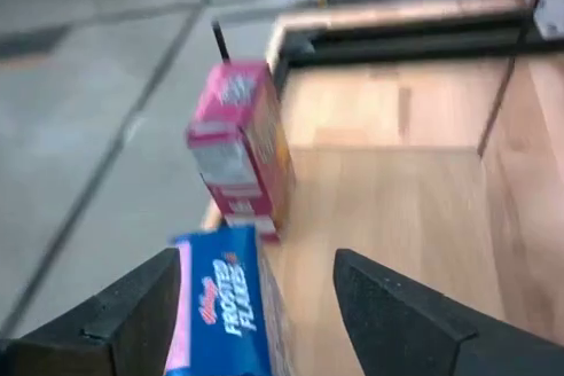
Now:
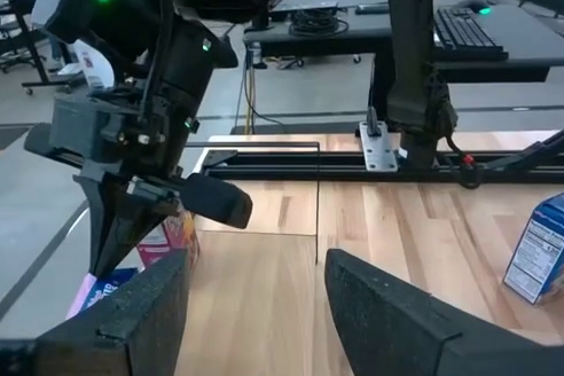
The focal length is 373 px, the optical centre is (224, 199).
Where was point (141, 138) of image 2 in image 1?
out of view
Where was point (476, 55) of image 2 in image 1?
out of view
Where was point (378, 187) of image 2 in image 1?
[557, 62]
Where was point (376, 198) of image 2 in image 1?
[557, 81]
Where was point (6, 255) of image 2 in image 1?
[68, 166]
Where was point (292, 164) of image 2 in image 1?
[410, 38]
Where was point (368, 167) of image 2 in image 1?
[544, 31]
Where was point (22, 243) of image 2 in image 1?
[81, 153]
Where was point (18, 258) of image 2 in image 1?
[80, 168]
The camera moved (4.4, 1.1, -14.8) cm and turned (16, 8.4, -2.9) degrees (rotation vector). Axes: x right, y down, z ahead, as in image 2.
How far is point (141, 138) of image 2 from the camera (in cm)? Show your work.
Same point in image 1: out of view, so can't triangulate
Estimated depth ≈ 23.7 cm
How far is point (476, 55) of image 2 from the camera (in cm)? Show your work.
Same point in image 1: out of view, so can't triangulate
Estimated depth ≈ 85.2 cm
